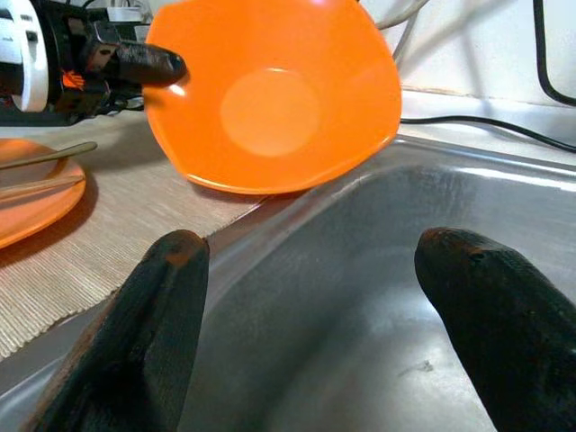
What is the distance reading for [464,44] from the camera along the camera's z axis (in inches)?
15.83

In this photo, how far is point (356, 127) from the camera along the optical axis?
28.2cm

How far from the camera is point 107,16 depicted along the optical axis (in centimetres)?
60.7

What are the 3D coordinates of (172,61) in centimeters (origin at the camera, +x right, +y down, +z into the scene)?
(-9.0, -11.3, 27.1)

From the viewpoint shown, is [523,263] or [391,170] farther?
[391,170]

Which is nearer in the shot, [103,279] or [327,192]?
[103,279]

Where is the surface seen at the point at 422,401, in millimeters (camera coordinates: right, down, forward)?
(120, 176, 323)

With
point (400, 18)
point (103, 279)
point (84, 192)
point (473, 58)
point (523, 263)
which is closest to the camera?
point (523, 263)

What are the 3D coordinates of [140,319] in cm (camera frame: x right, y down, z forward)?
(-2.6, 1.9, 6.2)

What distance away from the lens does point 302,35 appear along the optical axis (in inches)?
12.06

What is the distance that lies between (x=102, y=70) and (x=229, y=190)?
0.113 metres

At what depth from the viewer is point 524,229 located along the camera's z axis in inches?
13.04

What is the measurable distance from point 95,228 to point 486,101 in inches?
16.48

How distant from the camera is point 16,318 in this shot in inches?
6.57

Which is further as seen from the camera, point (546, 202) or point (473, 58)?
point (473, 58)

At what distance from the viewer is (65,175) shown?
0.946ft

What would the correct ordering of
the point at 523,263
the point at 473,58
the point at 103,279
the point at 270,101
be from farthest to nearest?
the point at 473,58, the point at 270,101, the point at 103,279, the point at 523,263

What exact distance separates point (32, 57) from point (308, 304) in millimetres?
249

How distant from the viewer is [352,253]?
1.093 ft

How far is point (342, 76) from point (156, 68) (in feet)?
0.491

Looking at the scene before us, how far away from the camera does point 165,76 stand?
27.0 centimetres

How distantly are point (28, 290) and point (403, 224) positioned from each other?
0.305m

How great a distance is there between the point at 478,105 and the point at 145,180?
372 millimetres
